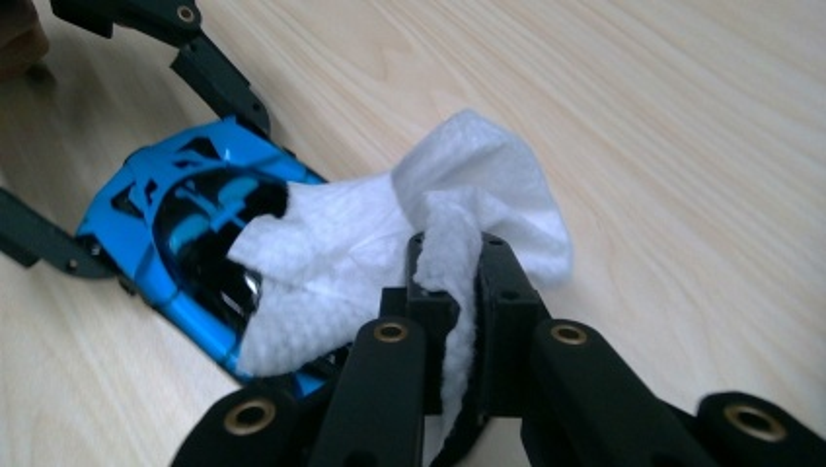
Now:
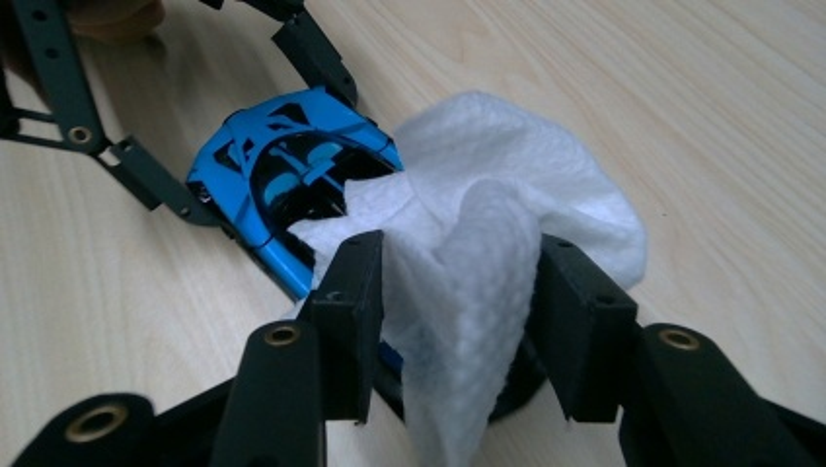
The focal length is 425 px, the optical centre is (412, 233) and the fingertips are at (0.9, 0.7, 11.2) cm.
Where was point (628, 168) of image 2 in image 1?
[558, 178]
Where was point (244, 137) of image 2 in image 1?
[147, 178]
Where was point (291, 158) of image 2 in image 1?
[199, 199]
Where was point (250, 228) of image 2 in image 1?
[153, 282]
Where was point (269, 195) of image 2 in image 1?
[176, 242]
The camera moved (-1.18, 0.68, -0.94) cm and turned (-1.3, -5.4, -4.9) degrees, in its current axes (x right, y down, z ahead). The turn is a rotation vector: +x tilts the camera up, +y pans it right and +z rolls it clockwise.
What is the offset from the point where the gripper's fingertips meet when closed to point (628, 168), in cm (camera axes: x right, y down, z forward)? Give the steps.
Same point in image 1: (558, 178)
Lens distortion: small
Without the rotation = (558, 178) rotated by (1.3, 5.4, 4.9) degrees = (610, 181)
Parallax in x = 610 - 628 = -18 px
Pixels from centre = 610 - 412 = 198 px
Depth = (focal length * move right - pixels from centre * move ahead) / parallax = (425 * (-1.18) - 198 * (-0.94)) / (-18) = (-501.5 - (-186.12)) / (-18) = -315.38 / (-18) = 17.5 cm
Right of the camera = (x - centre x) * depth / focal length = (628 - 412) * 17.5 / 425 = 8.9 cm
Down from the camera = (y - centre y) * depth / focal length = (168 - 233) * 17.5 / 425 = -2.7 cm
From the fingertips = (right, down, depth) - fingertips = (8.9, -2.7, 17.5) - (0.9, 0.7, 11.2) = (8.0, -3.4, 6.3) cm
Between the fingers? no
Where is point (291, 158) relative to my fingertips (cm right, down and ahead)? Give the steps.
Same point in image 1: (199, 199)
Lens distortion: small
Without the rotation = (199, 199) rotated by (1.3, 5.4, 4.9) degrees = (250, 175)
Parallax in x = 250 - 291 = -41 px
Pixels from centre = 250 - 412 = -162 px
Depth = (focal length * move right - pixels from centre * move ahead) / parallax = (425 * (-1.18) - (-162) * (-0.94)) / (-41) = (-501.5 - 152.28) / (-41) = -653.78 / (-41) = 15.9 cm
Right of the camera = (x - centre x) * depth / focal length = (291 - 412) * 15.9 / 425 = -4.5 cm
Down from the camera = (y - centre y) * depth / focal length = (158 - 233) * 15.9 / 425 = -2.8 cm
From the fingertips = (right, down, depth) - fingertips = (-4.5, -2.8, 15.9) - (0.9, 0.7, 11.2) = (-5.4, -3.5, 4.7) cm
Between the fingers? no
